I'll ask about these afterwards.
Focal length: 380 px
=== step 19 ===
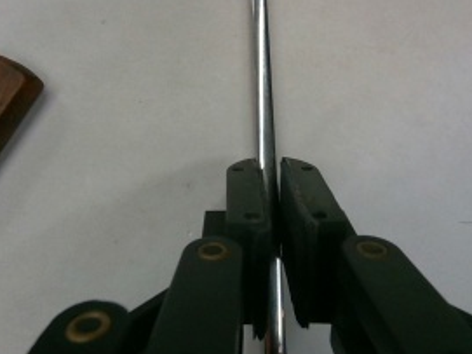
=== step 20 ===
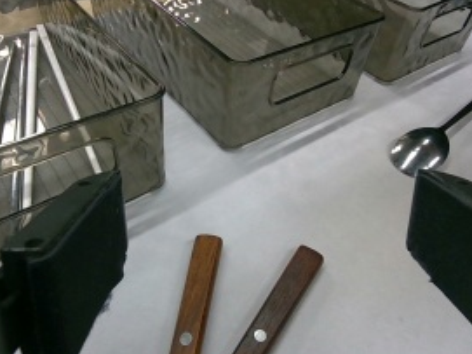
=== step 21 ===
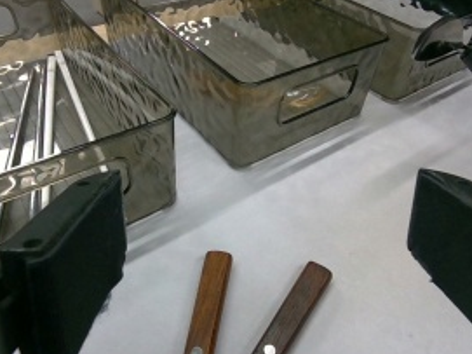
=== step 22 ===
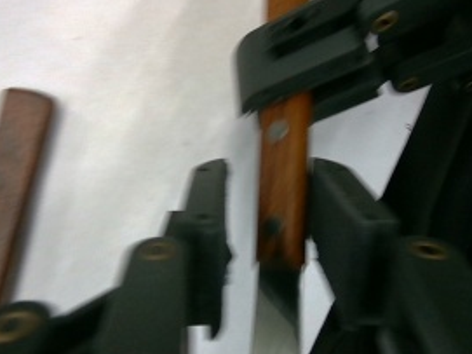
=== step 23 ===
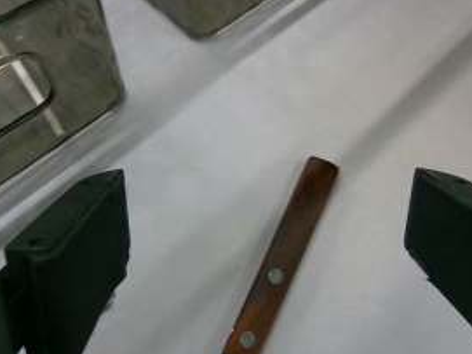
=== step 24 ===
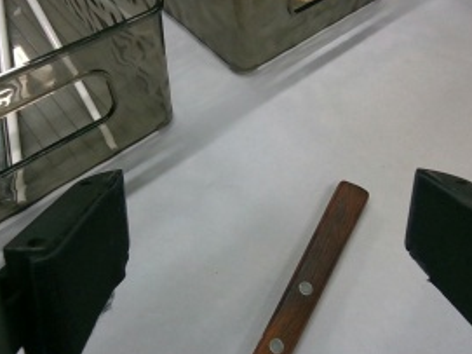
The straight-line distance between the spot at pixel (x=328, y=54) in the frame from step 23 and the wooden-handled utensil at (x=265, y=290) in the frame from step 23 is 14.1 cm.
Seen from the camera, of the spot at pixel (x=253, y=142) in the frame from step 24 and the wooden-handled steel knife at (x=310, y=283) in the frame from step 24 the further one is the spot at pixel (x=253, y=142) in the frame from step 24.
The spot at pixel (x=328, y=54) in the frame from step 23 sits 22.0 cm from the camera.
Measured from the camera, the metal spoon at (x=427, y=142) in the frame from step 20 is 29.6 cm away.
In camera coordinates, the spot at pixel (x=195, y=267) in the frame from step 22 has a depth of 7.7 cm.
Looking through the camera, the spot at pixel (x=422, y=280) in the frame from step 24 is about 17.6 cm away.
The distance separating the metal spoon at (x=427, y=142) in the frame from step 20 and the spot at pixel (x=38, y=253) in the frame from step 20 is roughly 30.0 cm.
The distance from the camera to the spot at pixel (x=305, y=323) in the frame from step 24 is 15.8 cm.
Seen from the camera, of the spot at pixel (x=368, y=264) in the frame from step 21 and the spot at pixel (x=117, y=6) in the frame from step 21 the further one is the spot at pixel (x=117, y=6) in the frame from step 21.
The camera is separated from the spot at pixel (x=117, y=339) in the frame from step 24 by 15.9 cm.
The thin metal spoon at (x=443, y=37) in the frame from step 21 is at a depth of 34.9 cm.
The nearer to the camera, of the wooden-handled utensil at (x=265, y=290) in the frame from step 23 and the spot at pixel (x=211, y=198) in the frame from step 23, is the wooden-handled utensil at (x=265, y=290) in the frame from step 23.
